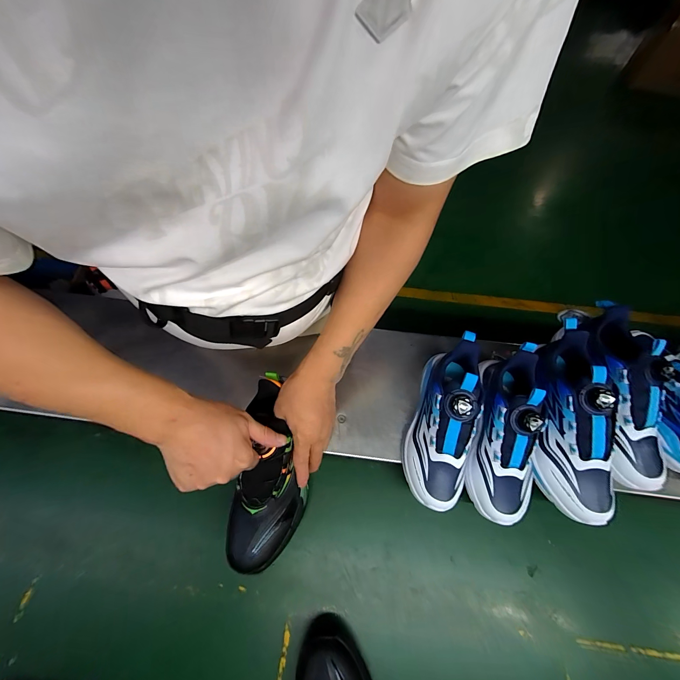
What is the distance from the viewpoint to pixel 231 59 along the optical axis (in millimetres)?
140

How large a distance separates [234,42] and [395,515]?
1.777 ft

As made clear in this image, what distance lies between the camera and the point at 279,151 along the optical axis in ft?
0.57

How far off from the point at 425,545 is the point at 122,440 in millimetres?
519

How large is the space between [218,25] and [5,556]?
707 mm

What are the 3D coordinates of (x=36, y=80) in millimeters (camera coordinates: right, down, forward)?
(-126, -108, 126)

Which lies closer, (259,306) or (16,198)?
(16,198)

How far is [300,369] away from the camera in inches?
15.60

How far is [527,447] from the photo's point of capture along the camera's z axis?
1.380ft

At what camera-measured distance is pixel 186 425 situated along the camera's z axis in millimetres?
311

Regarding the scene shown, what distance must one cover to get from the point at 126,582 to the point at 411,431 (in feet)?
1.53

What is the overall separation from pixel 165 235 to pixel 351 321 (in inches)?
8.34

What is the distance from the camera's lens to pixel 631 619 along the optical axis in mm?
422

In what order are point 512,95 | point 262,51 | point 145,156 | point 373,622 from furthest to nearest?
point 373,622 > point 512,95 > point 145,156 > point 262,51

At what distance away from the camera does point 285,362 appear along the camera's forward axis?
57.8 cm

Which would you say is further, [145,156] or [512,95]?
[512,95]

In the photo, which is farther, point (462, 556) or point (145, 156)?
point (462, 556)

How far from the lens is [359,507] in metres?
0.48

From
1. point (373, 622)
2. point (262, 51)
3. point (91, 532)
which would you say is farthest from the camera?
point (91, 532)

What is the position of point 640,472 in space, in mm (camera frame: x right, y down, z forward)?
(434, 191, 437)

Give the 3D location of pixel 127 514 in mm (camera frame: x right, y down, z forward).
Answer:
(-331, 272, 472)

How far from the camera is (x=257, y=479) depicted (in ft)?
1.30

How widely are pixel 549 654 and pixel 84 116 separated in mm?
718
